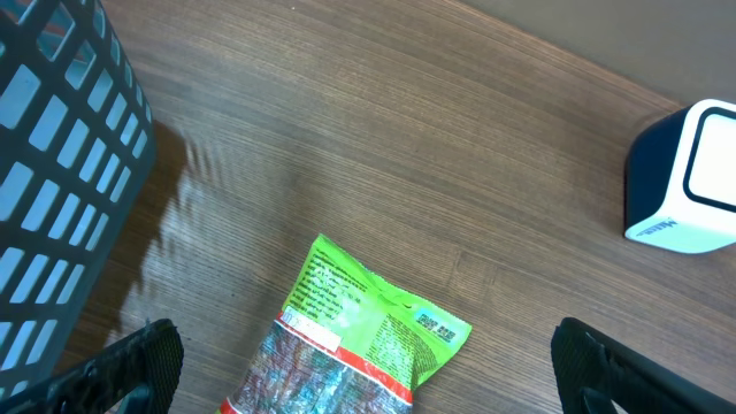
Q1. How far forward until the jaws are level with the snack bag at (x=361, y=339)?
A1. 13.0 cm

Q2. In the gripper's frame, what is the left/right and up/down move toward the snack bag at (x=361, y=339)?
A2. 0.4 cm to the left, then 13.2 cm down

